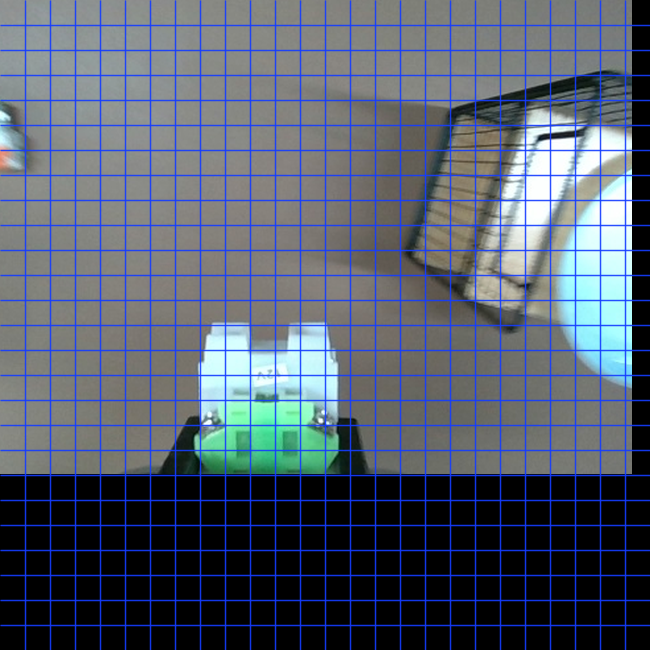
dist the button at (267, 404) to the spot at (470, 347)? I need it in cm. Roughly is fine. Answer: 49
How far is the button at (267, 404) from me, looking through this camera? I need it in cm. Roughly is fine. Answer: 13
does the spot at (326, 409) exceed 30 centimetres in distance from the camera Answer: no
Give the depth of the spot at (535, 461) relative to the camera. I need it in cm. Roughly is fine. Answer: 60
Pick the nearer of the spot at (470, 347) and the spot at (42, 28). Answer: spot at (42, 28)
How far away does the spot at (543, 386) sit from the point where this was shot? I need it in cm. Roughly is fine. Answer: 59
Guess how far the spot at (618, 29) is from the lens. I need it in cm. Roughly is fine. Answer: 53
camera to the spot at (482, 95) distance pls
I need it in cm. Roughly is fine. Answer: 53
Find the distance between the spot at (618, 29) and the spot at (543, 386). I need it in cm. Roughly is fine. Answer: 39
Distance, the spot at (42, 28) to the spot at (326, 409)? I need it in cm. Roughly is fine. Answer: 51
